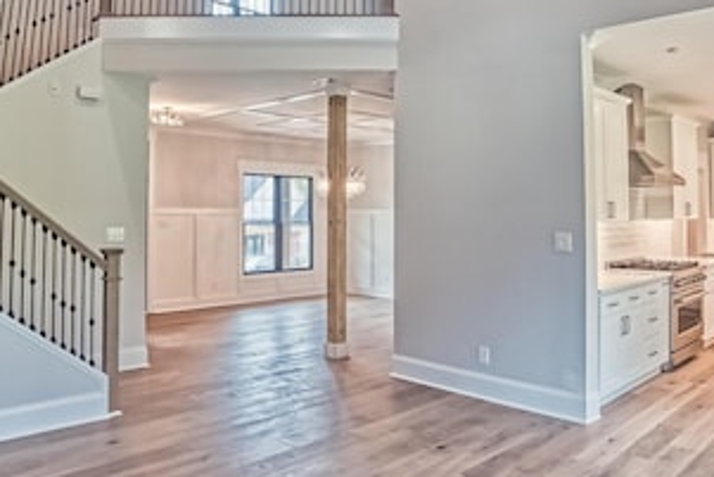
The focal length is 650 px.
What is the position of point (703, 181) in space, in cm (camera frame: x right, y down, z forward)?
(465, -78, 826)

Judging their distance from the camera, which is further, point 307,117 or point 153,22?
point 307,117

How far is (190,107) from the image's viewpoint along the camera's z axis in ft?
26.3

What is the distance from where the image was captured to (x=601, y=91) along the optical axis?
5273 millimetres

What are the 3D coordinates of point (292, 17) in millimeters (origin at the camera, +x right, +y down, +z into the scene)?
(-557, -1999, 5700)

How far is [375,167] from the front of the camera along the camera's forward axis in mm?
12009

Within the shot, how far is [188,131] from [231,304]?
107 inches

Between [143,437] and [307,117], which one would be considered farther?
[307,117]

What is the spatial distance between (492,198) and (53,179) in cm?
381

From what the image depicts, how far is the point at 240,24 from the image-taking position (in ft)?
19.0

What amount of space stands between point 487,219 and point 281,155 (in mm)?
6707

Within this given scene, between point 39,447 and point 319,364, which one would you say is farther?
point 319,364

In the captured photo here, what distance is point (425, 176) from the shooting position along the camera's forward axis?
5.34 metres

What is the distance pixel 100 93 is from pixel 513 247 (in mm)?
3959

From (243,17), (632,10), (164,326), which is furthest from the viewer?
(164,326)

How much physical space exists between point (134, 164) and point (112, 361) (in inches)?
87.6

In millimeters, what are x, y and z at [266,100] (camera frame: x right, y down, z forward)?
(-1017, -1626, 7485)

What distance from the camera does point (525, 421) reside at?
14.7 ft

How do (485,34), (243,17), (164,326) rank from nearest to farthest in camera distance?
(485,34), (243,17), (164,326)

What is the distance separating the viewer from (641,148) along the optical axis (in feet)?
19.8

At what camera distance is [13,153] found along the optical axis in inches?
221

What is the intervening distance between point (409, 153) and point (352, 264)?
21.7 ft

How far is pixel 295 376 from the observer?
5.86 metres
